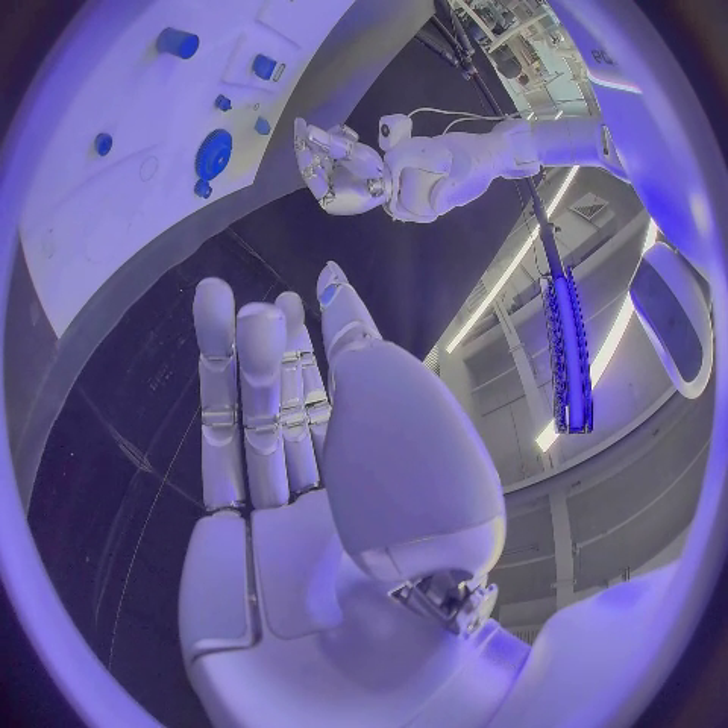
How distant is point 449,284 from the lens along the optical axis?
123.0 centimetres

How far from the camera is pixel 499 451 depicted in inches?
84.20

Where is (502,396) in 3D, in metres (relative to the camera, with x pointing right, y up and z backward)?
(1.991, -0.363, -2.381)

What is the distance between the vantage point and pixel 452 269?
117.8 centimetres

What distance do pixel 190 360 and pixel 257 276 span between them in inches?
20.33

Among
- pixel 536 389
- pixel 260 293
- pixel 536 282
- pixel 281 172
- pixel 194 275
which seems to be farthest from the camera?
pixel 536 282

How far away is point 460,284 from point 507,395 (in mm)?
1898

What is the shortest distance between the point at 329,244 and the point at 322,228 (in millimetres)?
84

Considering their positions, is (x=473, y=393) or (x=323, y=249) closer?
(x=323, y=249)

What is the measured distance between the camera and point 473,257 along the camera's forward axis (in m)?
1.149

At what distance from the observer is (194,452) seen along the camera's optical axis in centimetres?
58.4

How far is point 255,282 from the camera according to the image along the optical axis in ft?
3.238

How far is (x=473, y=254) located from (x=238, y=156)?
4.413 feet

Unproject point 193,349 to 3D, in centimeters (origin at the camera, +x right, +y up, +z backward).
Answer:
(-67.8, 4.6, -68.8)

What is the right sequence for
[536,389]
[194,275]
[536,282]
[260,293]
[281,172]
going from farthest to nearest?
1. [536,282]
2. [536,389]
3. [260,293]
4. [194,275]
5. [281,172]

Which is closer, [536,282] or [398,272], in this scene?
[398,272]

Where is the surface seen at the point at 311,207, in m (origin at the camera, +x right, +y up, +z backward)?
(-0.231, 0.635, -0.909)

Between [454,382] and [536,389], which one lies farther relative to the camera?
[454,382]

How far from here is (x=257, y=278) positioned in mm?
1003

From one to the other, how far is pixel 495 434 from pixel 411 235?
2.351 meters

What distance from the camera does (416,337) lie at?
1.409 meters

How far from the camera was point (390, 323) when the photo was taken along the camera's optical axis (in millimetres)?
1321

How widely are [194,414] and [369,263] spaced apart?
40.75 inches
